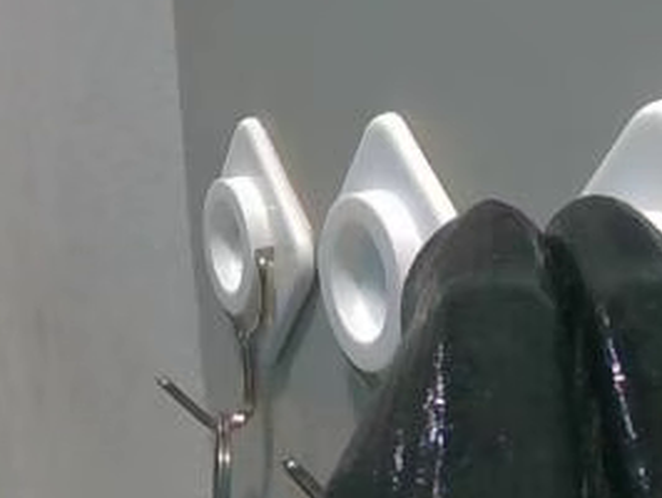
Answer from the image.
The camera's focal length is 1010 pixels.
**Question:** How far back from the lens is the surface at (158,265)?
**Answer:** In this image, the depth of the surface at (158,265) is roughly 31.1cm.

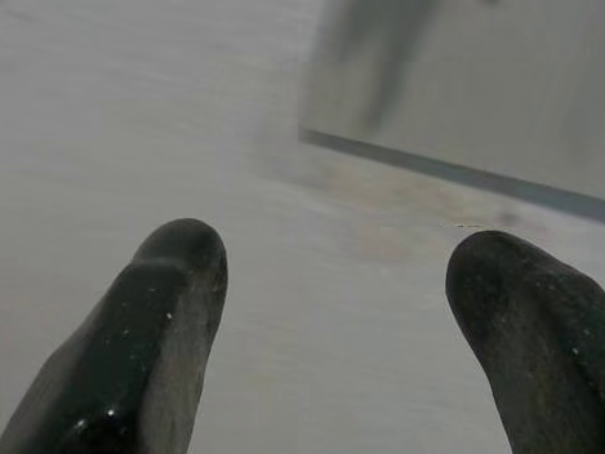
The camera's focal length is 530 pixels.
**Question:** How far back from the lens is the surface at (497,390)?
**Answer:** In this image, the depth of the surface at (497,390) is roughly 9.0cm.

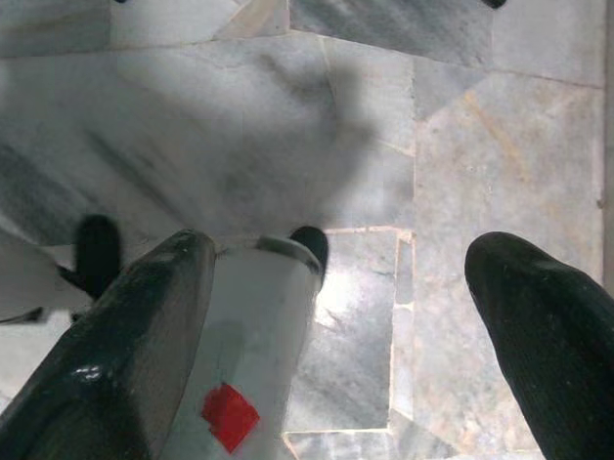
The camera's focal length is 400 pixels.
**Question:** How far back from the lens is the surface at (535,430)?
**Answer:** In this image, the depth of the surface at (535,430) is roughly 7.6cm.

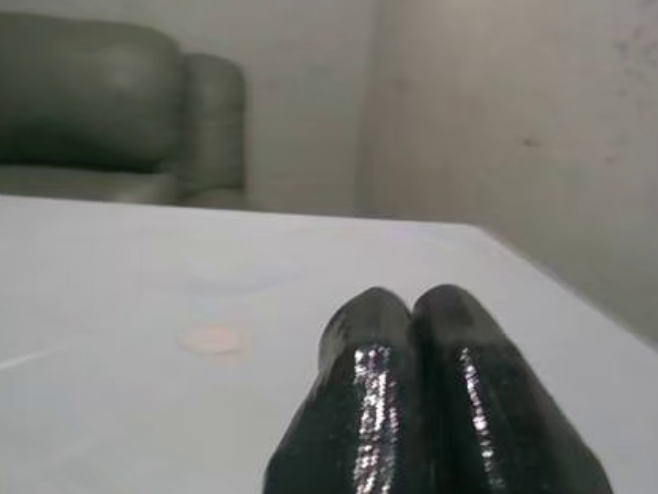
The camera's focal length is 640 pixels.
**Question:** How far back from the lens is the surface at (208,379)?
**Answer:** In this image, the depth of the surface at (208,379) is roughly 41.9cm.

